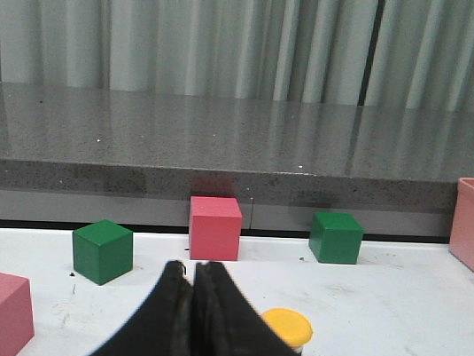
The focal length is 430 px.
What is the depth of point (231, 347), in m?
0.08
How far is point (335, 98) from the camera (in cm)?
120.0
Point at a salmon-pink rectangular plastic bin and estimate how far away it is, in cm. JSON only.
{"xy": [467, 224], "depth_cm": 55.3}
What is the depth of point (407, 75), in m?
1.18
